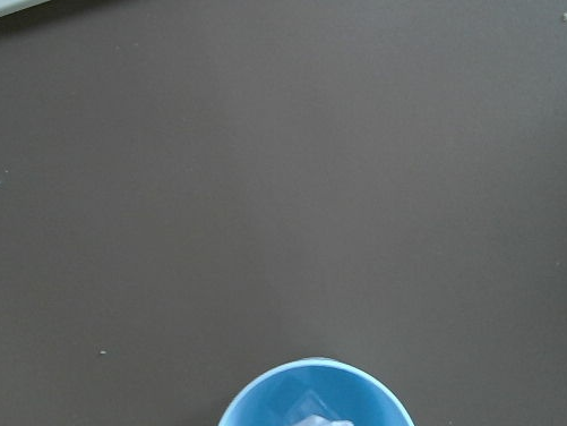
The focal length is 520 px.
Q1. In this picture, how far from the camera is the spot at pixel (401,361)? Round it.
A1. 27 cm.

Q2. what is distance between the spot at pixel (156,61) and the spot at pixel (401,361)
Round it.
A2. 21 cm.

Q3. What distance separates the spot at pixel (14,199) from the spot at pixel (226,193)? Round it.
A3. 12 cm.

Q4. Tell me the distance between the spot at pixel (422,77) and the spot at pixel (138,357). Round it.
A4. 22 cm.

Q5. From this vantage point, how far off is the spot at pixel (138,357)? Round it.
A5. 28 cm.

